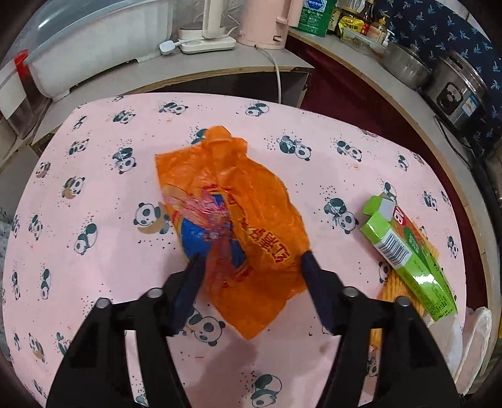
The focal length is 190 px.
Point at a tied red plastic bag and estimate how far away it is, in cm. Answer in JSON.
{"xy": [231, 210], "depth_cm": 12.1}
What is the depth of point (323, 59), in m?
0.394
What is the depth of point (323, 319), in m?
0.069
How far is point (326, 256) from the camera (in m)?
0.143
